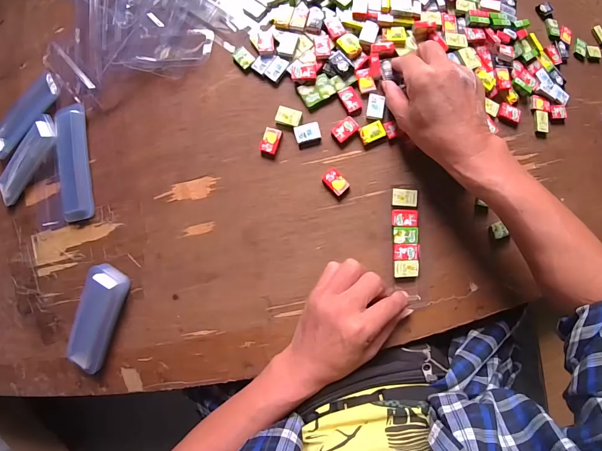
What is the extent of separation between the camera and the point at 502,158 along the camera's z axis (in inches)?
11.43

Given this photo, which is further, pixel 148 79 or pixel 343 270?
pixel 148 79

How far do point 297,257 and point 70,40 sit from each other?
42.5 cm

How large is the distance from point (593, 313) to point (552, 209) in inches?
3.81

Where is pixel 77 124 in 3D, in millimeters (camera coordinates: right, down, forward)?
(-266, -117, 376)

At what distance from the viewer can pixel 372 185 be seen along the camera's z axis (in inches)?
14.83

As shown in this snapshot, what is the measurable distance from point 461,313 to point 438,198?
12.8 centimetres

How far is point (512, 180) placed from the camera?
0.924 ft

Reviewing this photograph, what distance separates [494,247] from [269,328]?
0.260 metres

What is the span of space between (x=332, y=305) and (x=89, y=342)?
0.290 m

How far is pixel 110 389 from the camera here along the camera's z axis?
1.334 feet

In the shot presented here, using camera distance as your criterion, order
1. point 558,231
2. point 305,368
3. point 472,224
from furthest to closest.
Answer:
1. point 472,224
2. point 305,368
3. point 558,231

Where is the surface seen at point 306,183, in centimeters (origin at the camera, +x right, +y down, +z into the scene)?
(0.5, -4.3, 38.4)

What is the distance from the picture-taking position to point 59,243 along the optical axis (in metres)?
0.402

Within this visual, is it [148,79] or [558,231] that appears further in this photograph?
[148,79]

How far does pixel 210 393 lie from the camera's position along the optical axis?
456 millimetres

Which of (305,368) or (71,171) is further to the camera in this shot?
(71,171)

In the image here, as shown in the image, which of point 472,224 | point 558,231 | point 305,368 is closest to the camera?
point 558,231

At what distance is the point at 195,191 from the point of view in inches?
15.35

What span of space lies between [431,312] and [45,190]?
19.33 inches

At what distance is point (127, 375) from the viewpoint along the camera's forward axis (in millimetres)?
404

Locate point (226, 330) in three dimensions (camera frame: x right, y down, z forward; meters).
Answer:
(-0.081, 0.115, 0.393)

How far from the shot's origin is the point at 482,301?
14.78 inches
